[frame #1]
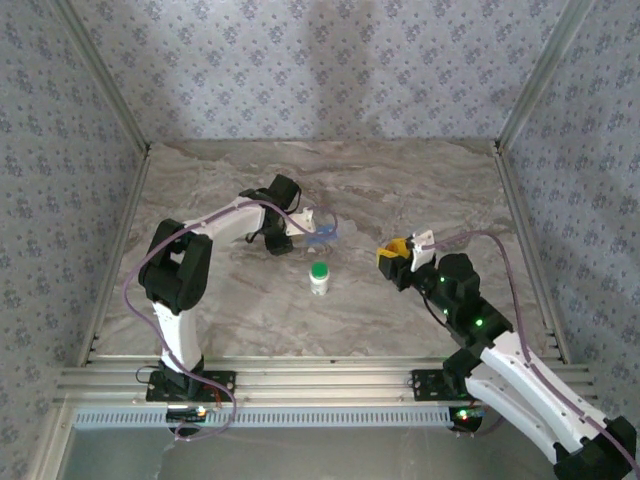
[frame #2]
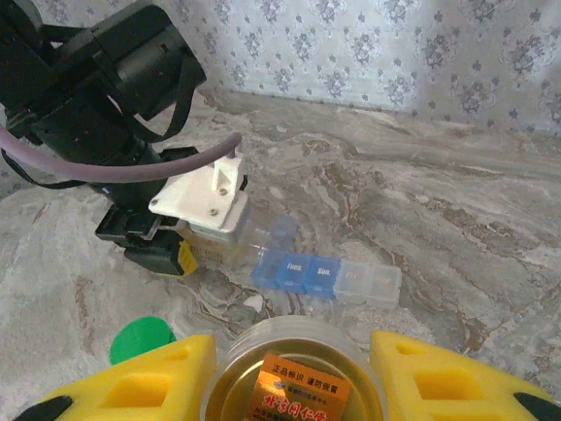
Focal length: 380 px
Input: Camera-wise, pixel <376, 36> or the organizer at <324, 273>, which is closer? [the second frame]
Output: the organizer at <324, 273>
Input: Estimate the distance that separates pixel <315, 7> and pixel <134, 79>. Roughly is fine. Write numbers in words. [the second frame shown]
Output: forty-five centimetres
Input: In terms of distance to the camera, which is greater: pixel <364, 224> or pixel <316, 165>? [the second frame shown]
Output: pixel <316, 165>
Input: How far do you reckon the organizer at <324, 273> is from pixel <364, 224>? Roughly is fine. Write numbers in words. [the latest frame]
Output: ten centimetres
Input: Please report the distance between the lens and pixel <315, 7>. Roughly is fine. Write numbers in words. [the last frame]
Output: sixty-one centimetres
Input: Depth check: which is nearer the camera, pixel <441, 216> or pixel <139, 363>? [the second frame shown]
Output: pixel <139, 363>
